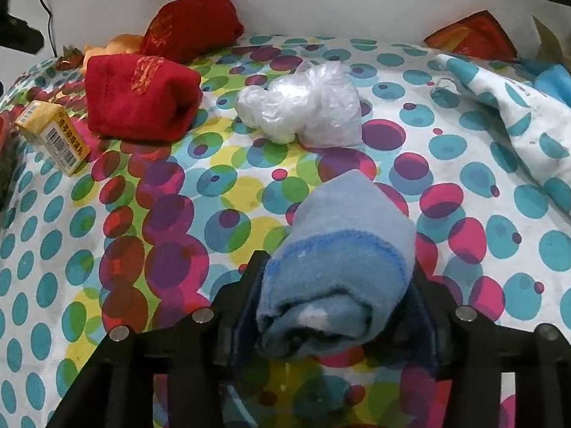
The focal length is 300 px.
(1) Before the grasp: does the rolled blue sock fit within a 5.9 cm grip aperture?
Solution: Yes.
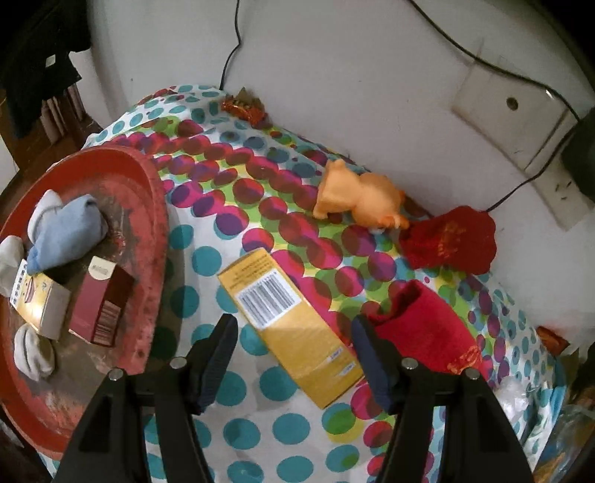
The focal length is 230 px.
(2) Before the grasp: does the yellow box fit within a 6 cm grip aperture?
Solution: Yes.
